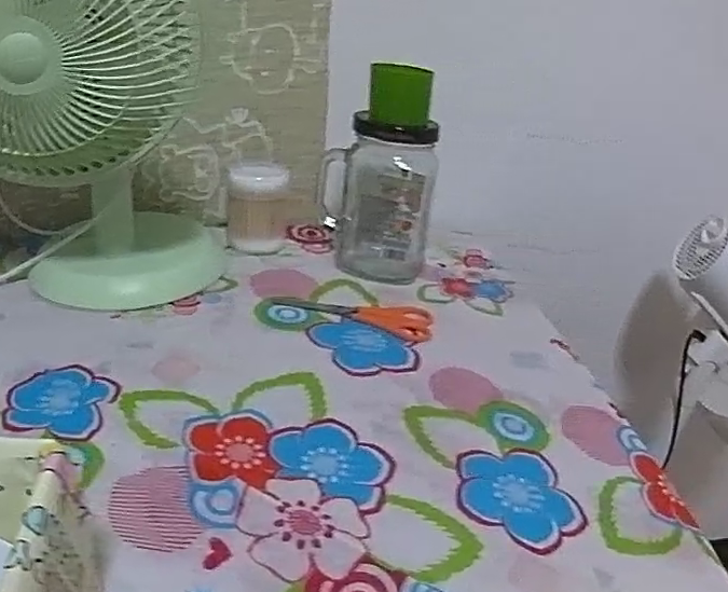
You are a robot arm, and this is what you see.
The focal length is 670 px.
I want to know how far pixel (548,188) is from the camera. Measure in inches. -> Depth: 29.7 inches.
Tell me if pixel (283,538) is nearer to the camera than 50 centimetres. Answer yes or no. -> Yes.
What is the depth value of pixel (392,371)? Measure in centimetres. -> Looks like 46.5 centimetres.
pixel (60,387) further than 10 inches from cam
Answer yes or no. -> Yes.
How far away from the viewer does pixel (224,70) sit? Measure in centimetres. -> Roughly 61.3 centimetres from the viewpoint.
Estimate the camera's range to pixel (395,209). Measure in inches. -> Depth: 22.1 inches.
